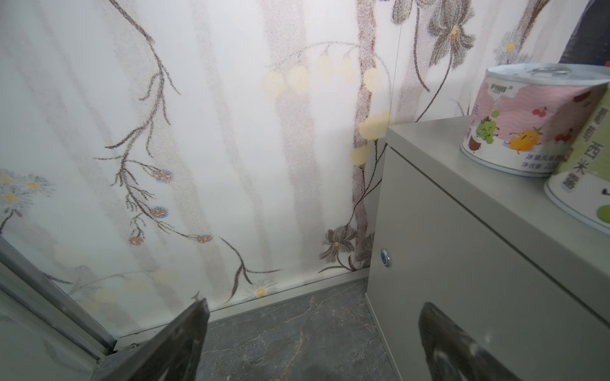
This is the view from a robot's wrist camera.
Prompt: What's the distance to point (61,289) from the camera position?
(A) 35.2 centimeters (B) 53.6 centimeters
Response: A

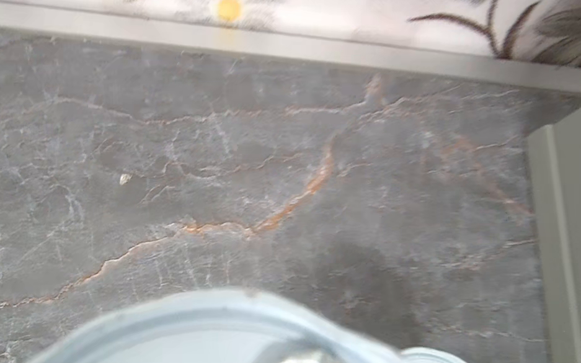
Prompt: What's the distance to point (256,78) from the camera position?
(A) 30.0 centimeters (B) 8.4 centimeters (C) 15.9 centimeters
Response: A

